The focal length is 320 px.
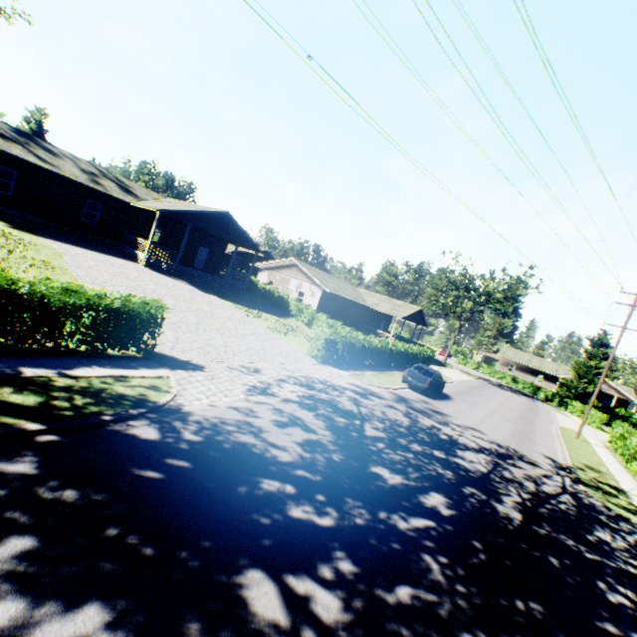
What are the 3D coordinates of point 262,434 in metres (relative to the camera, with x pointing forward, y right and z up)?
(8.14, -1.44, -2.96)

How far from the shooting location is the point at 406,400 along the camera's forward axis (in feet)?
56.9

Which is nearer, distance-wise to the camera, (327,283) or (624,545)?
(624,545)

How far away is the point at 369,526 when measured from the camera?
614 centimetres

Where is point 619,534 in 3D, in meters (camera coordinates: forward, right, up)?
(9.74, 9.21, -6.62)

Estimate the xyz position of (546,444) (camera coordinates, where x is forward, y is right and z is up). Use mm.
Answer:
(19062, 13671, -7536)

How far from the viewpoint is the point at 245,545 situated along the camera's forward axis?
4.72 metres

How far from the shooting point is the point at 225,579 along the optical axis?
412cm

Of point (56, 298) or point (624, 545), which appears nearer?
point (56, 298)

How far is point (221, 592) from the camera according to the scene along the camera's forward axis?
12.9ft

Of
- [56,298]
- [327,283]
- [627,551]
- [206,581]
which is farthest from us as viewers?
[327,283]

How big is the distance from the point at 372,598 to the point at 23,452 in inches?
227

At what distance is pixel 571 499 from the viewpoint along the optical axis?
11.4m

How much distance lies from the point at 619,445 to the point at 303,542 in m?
30.0

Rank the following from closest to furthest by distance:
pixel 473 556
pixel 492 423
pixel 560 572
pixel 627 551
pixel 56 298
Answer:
pixel 473 556, pixel 560 572, pixel 56 298, pixel 627 551, pixel 492 423

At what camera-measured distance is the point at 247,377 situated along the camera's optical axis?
11.8 metres

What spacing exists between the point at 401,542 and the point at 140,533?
4492mm

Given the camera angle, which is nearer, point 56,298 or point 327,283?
point 56,298

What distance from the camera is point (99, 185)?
24.0 m

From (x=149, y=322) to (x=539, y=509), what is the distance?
13.7 meters

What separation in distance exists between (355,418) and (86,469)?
27.8 ft

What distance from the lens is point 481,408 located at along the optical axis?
23125 millimetres

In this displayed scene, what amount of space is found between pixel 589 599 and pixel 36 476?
10.1 meters
